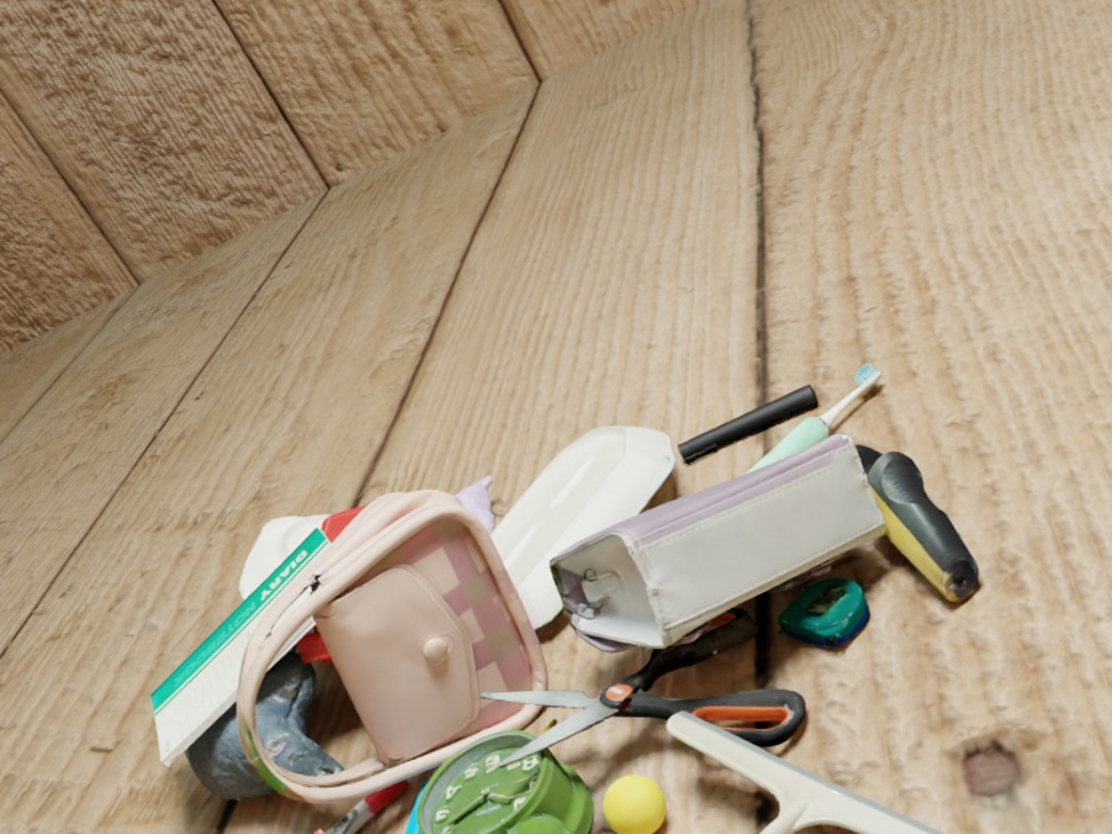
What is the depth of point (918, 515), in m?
0.920
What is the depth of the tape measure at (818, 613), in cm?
93.3
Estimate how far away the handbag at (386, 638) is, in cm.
97.7
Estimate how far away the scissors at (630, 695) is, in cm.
91.3
